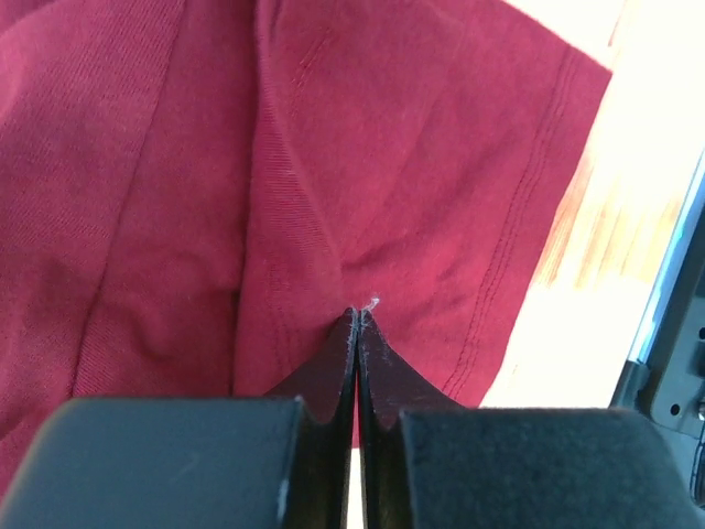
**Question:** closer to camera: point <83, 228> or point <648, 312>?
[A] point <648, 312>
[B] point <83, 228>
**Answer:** B

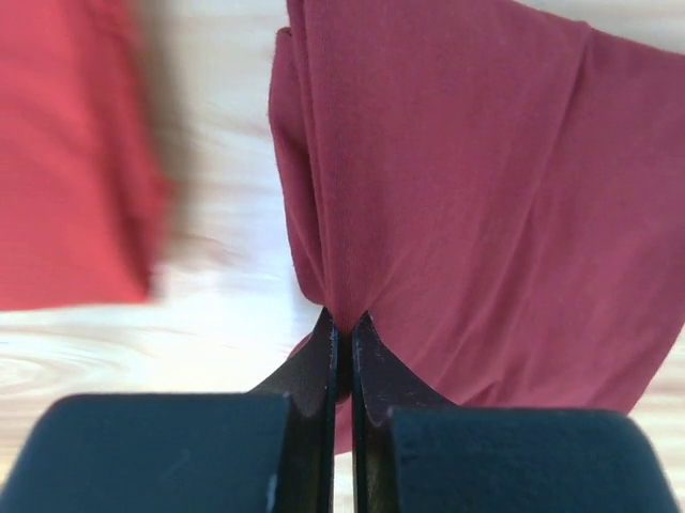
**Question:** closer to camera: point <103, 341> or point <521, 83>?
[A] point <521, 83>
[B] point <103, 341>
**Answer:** A

